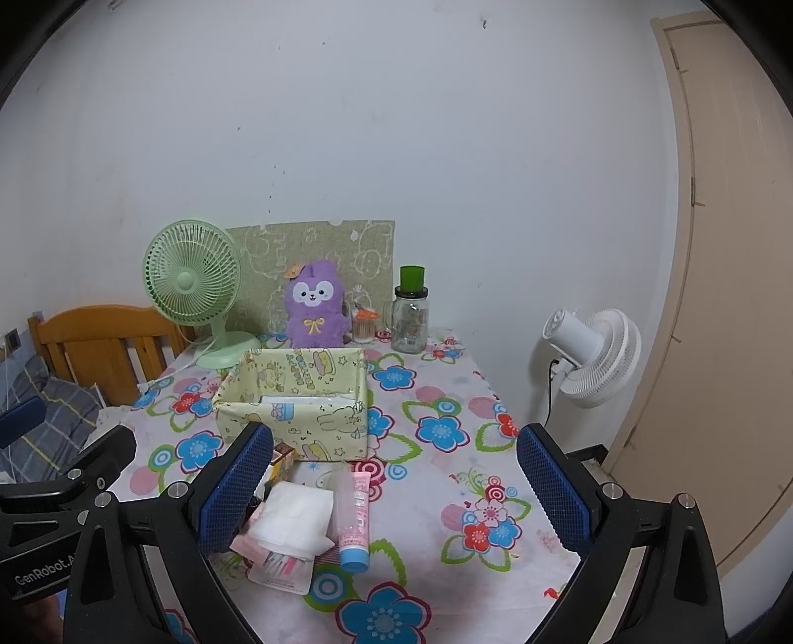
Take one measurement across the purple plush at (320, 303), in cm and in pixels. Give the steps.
Real size ≈ 13.2 cm
Edges: (285, 307), (342, 302)
Apparent size = √((342 - 285)² + (307 - 302)²) = 57 px
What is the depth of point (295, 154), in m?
0.60
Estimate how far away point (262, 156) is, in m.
0.59
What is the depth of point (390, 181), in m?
0.66
